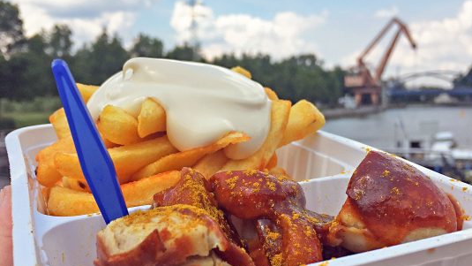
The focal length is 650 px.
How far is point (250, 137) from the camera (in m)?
0.293
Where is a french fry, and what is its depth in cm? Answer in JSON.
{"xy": [88, 203], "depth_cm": 26.2}
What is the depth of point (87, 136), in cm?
21.1
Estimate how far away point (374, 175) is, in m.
0.218
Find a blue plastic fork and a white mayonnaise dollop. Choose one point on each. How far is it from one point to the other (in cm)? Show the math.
Blue plastic fork: at (90, 148), depth: about 21.2 cm
White mayonnaise dollop: at (191, 102), depth: about 29.2 cm
Difference in the image plane: about 3.1 cm
Depth difference = 29.2 - 21.2 = 8.0 cm
Straight-line distance = sqrt(difference in the image plane^2 + depth difference^2) = sqrt(3.1^2 + 8.0^2) = 8.6 cm
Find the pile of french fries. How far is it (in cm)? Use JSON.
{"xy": [155, 152], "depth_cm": 28.5}
